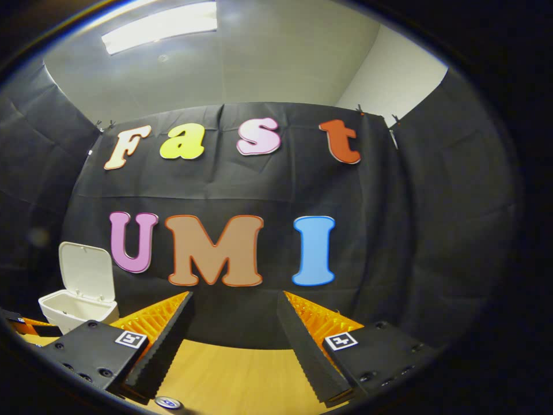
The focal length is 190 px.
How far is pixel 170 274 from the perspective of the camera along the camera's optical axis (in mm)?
579

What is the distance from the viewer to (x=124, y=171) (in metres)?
0.663

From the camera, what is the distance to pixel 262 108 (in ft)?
2.791

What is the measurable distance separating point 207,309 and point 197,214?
0.405 m

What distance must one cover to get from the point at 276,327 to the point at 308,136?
0.890 meters

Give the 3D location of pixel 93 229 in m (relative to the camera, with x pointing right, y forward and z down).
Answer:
(-0.816, 0.553, 0.091)

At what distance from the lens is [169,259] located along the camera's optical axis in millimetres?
594

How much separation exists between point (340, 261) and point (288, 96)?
2025mm

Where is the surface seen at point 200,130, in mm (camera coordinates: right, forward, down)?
(-334, 777, -423)

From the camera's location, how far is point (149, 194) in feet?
2.143

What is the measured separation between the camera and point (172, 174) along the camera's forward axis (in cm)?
69.7

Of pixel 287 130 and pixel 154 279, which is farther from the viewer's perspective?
pixel 287 130

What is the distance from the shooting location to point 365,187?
0.747 meters

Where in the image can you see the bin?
(76,308)

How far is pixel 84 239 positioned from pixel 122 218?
27.7 cm

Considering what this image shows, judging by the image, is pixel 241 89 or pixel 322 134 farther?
pixel 241 89

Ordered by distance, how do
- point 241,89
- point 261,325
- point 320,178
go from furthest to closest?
point 241,89
point 320,178
point 261,325

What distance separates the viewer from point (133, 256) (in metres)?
0.573
